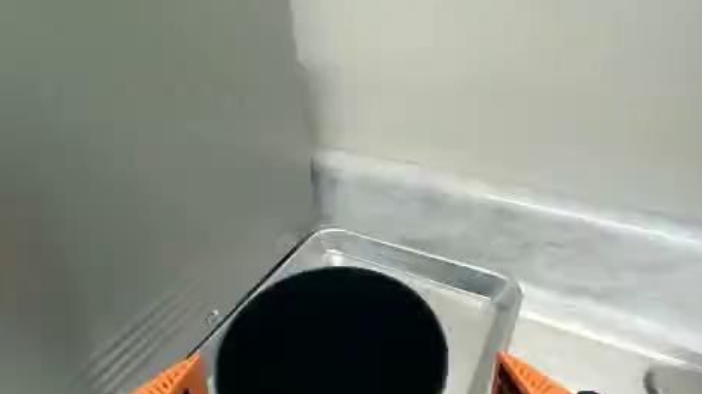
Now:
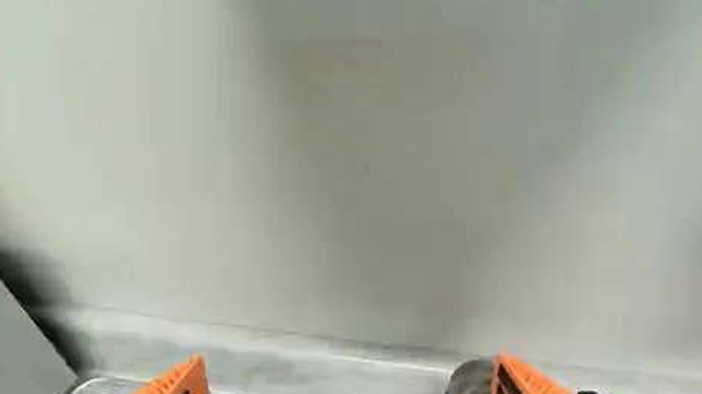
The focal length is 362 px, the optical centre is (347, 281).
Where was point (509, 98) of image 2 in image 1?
out of view
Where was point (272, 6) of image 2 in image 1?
out of view
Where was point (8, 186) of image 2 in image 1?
out of view
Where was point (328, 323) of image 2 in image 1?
[686, 192]
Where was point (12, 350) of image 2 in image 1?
[286, 164]
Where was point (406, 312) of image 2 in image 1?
out of view
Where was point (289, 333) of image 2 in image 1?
[607, 204]
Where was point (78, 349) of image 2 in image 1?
[312, 197]
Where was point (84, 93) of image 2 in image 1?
out of view
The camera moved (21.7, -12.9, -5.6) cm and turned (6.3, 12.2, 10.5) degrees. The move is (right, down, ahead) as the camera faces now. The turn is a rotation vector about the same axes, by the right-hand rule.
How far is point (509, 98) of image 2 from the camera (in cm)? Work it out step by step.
In image 1: out of view, so can't triangulate
Depth ~ 24.1 cm
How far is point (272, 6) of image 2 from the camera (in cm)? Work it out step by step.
In image 1: out of view, so can't triangulate
Depth ~ 23.5 cm
